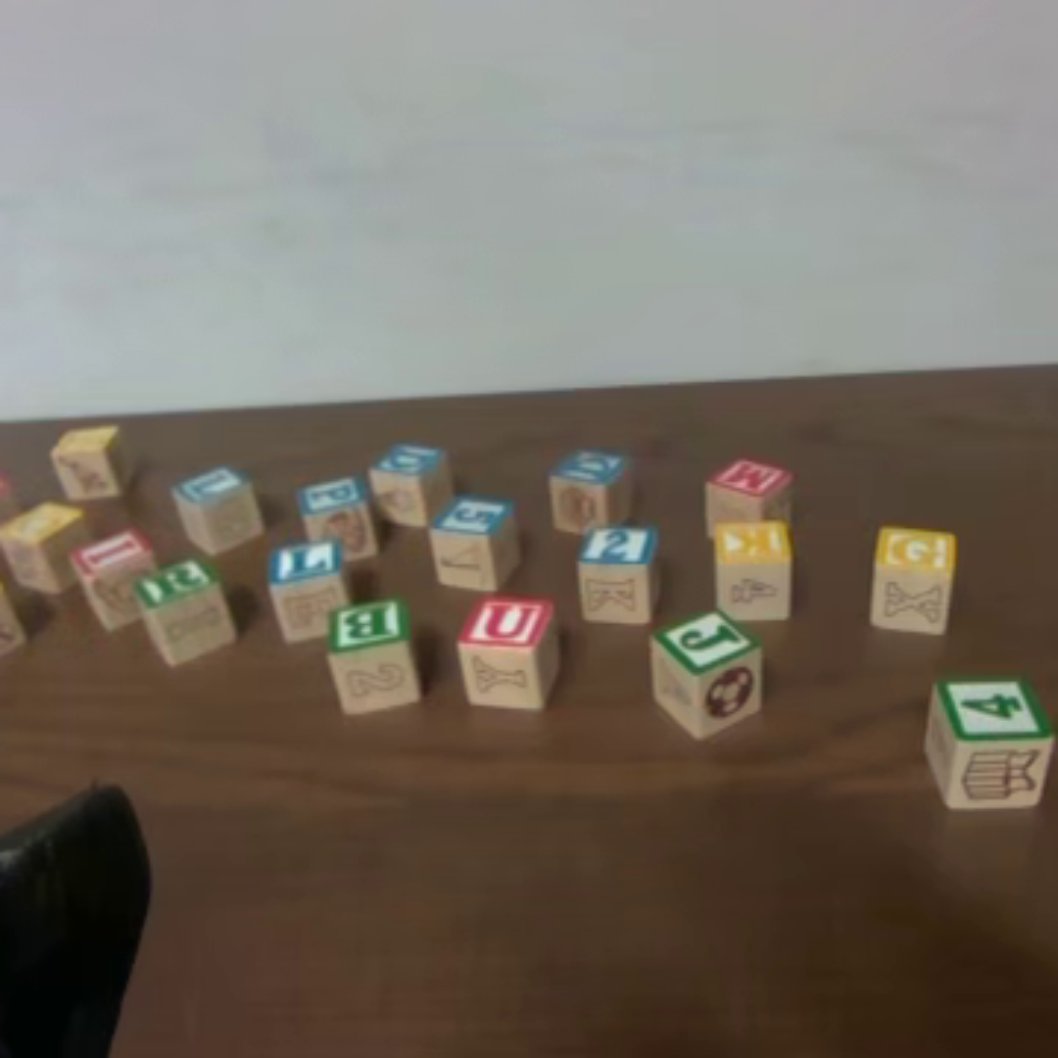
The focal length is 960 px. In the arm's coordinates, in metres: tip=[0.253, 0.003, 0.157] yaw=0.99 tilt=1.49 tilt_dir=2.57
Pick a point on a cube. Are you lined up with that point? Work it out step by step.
Cube: pixel (991, 733)
Spot straight below the gripper: below the picture
Error right in the picture: about 0.105 m
Error up in the picture: about 0.164 m
Picture right, in the arm's axes = (cos(yaw), sin(yaw)) = (cos(0.99), sin(0.99)) = (0.549, 0.836)
Picture up, in the arm's axes = (-sin(yaw), cos(yaw)) = (-0.836, 0.549)
Move = error right * picture right + error up * picture up = 0.105 * (0.549, 0.836) + 0.164 * (-0.836, 0.549) = (-0.079, 0.178) m
Goal = tip + move = (0.253, 0.003) + (-0.079, 0.178) = (0.174, 0.181) m
Length of the move = sqrt((-0.079)^2 + 0.178^2) = 0.195 m
Lined up (within 0.02 m)? 0.195 >= 0.02, so no
